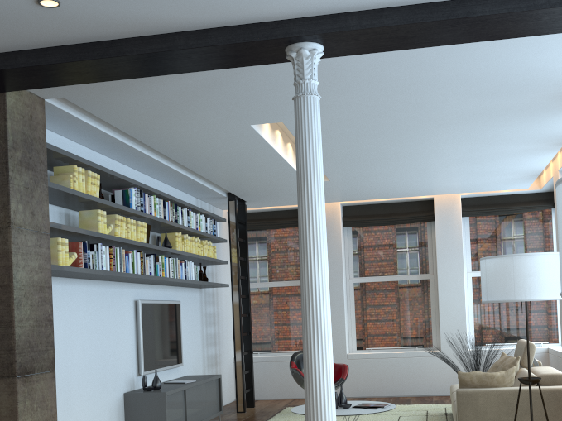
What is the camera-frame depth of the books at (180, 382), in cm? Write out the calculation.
Edges: (164, 381), (194, 382)
Physical span across the view ≈ 34.7 cm
Span in pixels = √((194 - 164)² + (382 - 381)²) = 30 px
Focal length ≈ 730 px
Depth = focal length · physical span / span in pixels = 730 · 34.7 / 30 = 844.4 cm
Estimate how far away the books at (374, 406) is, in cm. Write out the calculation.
Edges: (352, 406), (387, 406)
Physical span across the view ≈ 34.1 cm
Span in pixels = 387 - 352 = 35 px
Depth = focal length · physical span / span in pixels = 730 · 34.1 / 35 = 711.2 cm
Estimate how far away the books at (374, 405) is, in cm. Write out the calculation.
Edges: (354, 405), (390, 404)
Physical span across the view ≈ 35.0 cm
Span in pixels = √((390 - 354)² + (405 - 404)²) = 36 px
Depth = focal length · physical span / span in pixels = 730 · 35.0 / 36 = 709.7 cm
